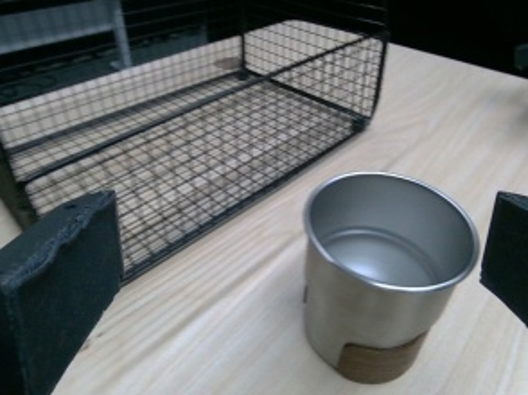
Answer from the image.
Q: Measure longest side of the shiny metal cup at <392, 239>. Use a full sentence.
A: The longest measurement of the shiny metal cup at <392, 239> is around 10.5 centimetres.
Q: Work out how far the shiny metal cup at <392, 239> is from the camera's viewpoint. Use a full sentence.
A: The shiny metal cup at <392, 239> has a depth from the camera of 22.9 centimetres.
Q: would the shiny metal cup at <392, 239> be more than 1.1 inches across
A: yes
